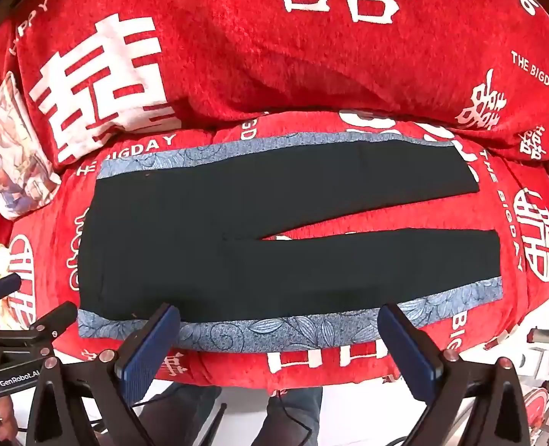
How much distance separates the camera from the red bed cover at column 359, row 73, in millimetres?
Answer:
327 mm
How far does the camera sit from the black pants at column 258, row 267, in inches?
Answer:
12.4 in
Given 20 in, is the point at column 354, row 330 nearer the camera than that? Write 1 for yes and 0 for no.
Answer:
1
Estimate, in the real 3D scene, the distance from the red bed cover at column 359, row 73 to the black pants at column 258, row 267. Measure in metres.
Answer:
0.360 m
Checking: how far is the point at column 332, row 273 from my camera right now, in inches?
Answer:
12.1 in
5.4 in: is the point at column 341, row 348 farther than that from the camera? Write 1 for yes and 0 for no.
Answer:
1
